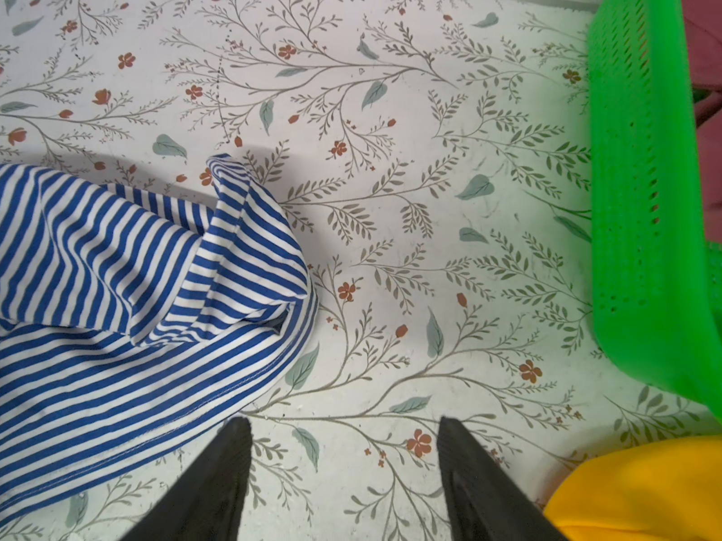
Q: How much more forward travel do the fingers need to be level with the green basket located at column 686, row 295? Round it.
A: About 0.05 meters.
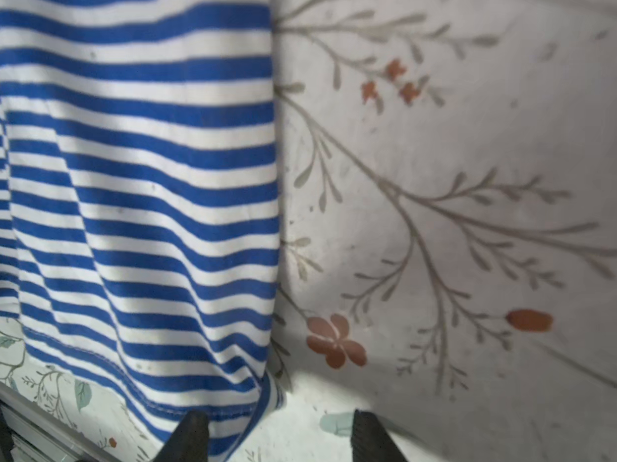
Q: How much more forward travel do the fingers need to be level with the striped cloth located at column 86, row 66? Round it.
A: About 0.04 meters.
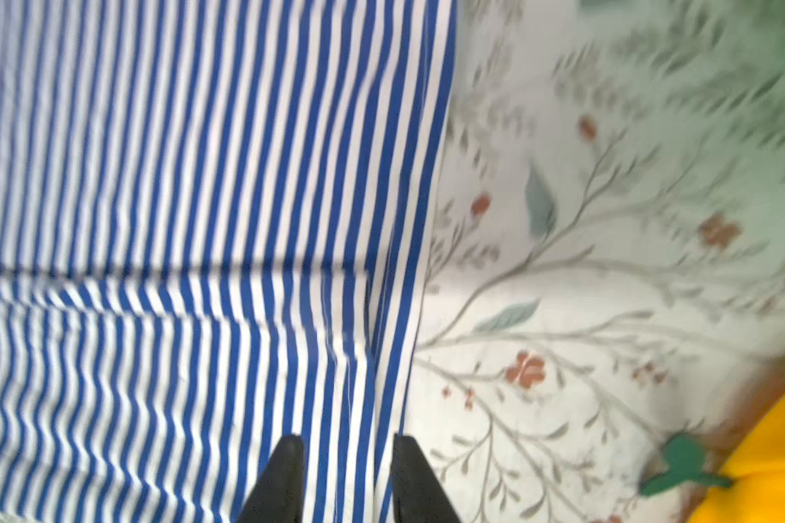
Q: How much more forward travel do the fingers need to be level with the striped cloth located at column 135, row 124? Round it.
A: About 0.11 meters.
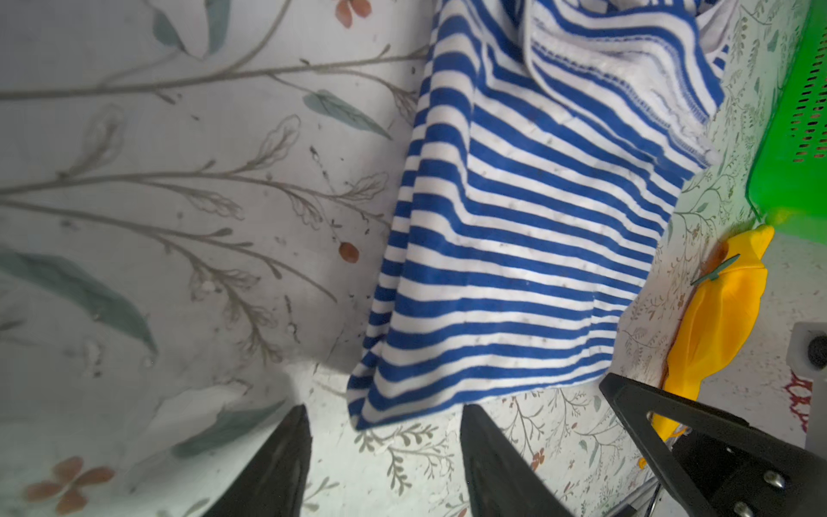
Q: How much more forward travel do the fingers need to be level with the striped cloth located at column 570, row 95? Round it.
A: About 0.05 meters.
